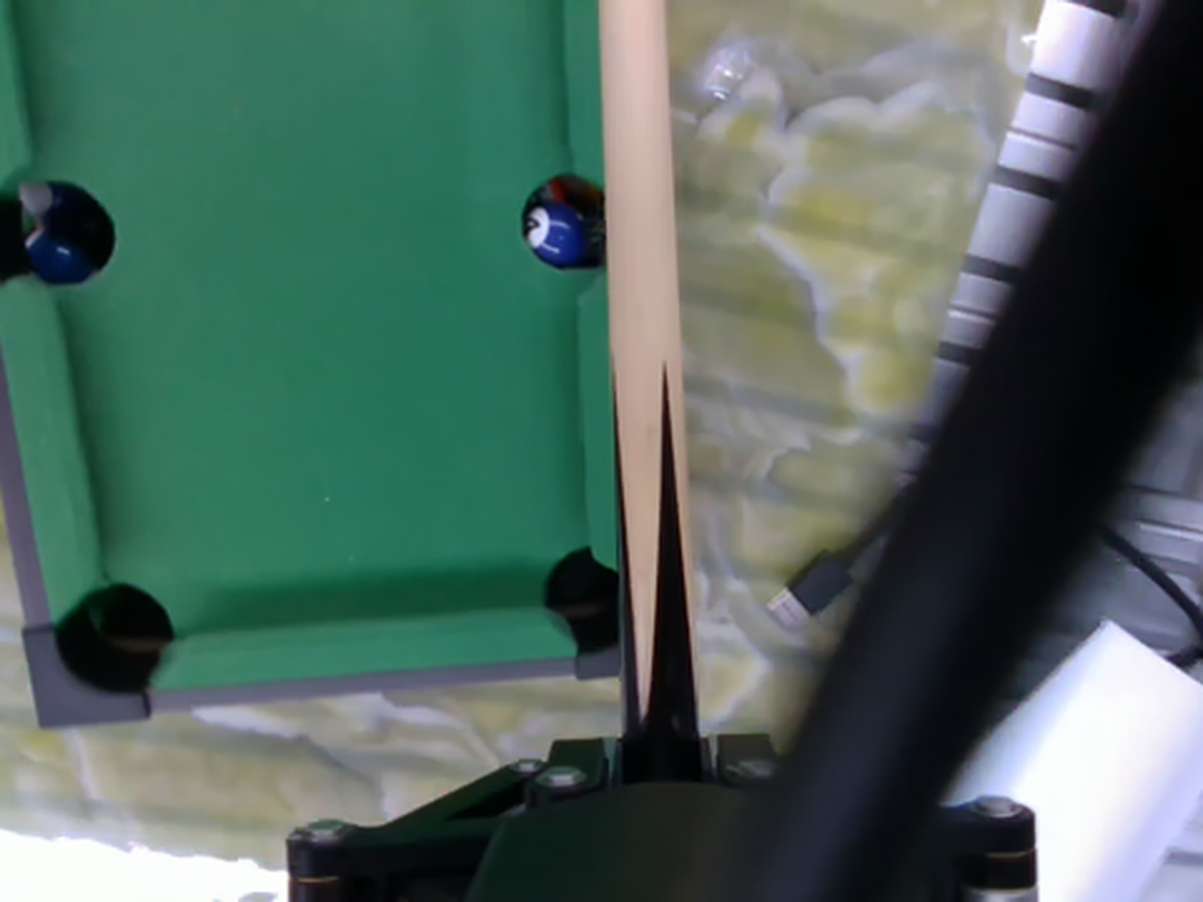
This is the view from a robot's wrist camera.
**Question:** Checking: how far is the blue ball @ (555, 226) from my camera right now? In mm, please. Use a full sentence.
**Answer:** Measured from the camera, the blue ball @ (555, 226) is 422 millimetres away.

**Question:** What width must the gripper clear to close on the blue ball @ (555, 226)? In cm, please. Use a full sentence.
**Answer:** Width-wise, the blue ball @ (555, 226) comes in at 2.4 centimetres.

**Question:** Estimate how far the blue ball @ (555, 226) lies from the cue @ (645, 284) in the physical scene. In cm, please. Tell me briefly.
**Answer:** Straight-line distance, the cue @ (645, 284) to the blue ball @ (555, 226): 26.6 centimetres.

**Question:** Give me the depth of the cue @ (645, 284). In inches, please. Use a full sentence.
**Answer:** From the viewpoint of this photo, the cue @ (645, 284) is 6.6 inches away.

